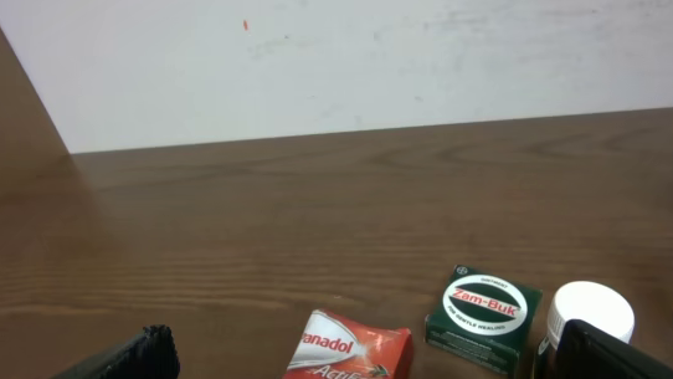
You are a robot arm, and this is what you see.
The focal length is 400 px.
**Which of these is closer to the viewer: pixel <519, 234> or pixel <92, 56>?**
pixel <519, 234>

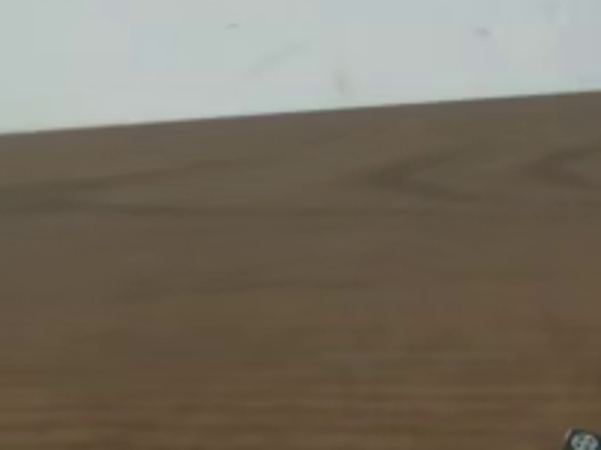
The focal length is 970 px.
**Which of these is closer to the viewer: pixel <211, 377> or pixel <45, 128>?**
pixel <211, 377>

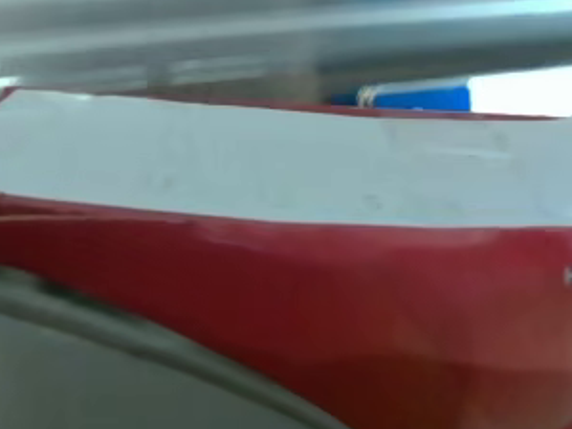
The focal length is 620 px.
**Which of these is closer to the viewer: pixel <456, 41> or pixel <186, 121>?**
pixel <186, 121>

